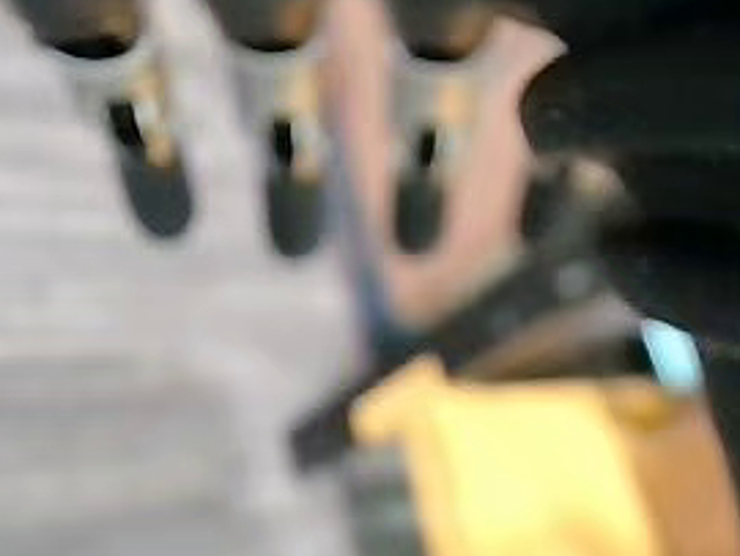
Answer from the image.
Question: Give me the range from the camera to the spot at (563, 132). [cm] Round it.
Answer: About 7 cm

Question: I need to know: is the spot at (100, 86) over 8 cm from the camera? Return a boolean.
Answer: True

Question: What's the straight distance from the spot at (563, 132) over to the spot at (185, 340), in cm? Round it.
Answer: About 62 cm

